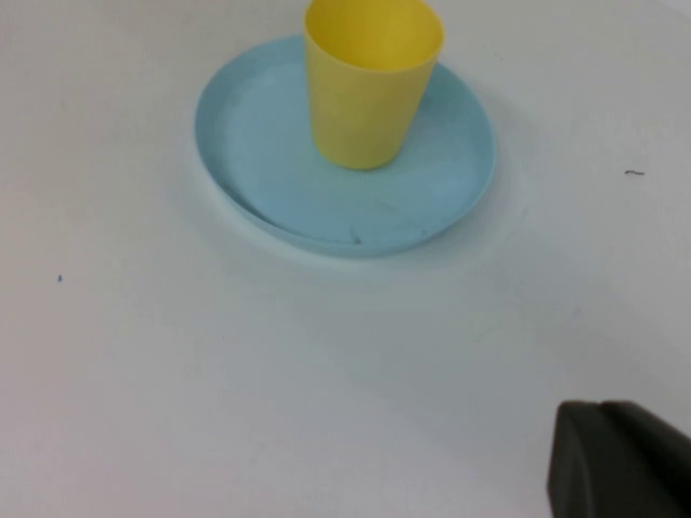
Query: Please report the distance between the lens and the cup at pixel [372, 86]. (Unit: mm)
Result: 341 mm.
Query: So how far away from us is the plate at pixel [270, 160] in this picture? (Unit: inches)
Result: Roughly 15.5 in from the viewpoint.
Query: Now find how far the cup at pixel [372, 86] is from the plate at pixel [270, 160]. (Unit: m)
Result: ~0.085 m
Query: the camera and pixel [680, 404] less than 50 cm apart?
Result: Yes
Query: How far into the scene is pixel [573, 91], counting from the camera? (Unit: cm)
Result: That's 44.9 cm.
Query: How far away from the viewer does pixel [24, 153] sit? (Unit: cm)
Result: About 38.3 cm.
